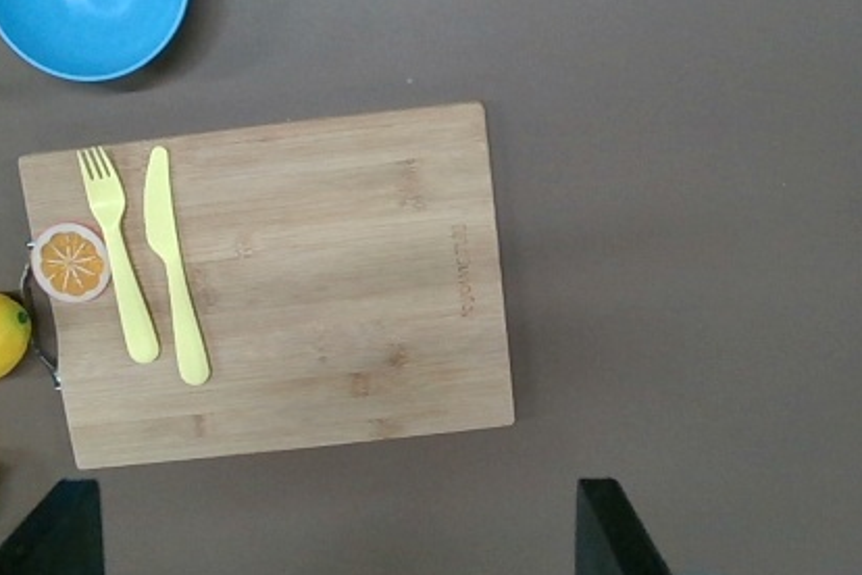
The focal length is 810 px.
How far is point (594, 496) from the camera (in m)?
0.140
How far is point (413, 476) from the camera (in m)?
0.613
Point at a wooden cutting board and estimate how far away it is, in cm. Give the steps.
Position in the image: (340, 251)
Opposite edges: (52, 312), (497, 263)
Size in pixels = sqrt((497 - 52)**2 + (312 - 263)**2) = 448 px
True size ~ 32.4 cm
Depth = focal length * true size / size in pixels = 810 * 32.4 / 448 = 58.6 cm
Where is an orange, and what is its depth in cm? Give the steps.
Position in the image: (67, 257)
Opposite edges: (70, 223), (70, 301)
Size in pixels = 301 - 223 = 78 px
True size ~ 5.6 cm
Depth = focal length * true size / size in pixels = 810 * 5.6 / 78 = 58.2 cm
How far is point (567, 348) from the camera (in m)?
0.597
